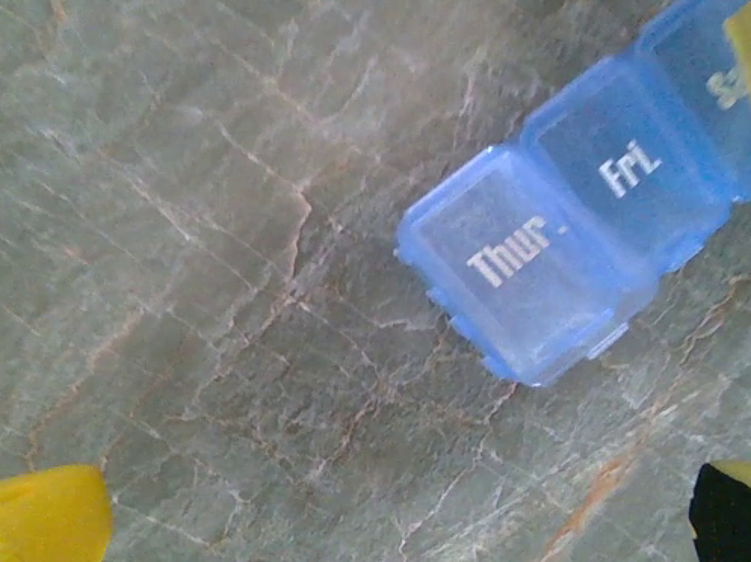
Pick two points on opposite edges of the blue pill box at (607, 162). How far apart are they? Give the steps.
Real span ≈ 4.1 cm
Edge pixels: (556, 96), (685, 262)
Span in pixels = sqrt((685 - 556)^2 + (262 - 96)^2) = 210 px
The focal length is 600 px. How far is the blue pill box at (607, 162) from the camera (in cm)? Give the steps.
Depth = focal length * real span / span in pixels = 600 * 4.1 / 210 = 11.7 cm
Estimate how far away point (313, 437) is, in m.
0.131
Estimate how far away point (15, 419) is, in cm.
12.5
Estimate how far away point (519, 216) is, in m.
0.111
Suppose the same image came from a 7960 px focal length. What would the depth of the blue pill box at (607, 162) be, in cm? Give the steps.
Depth = focal length * real span / span in pixels = 7960 * 4.1 / 210 = 155.4 cm
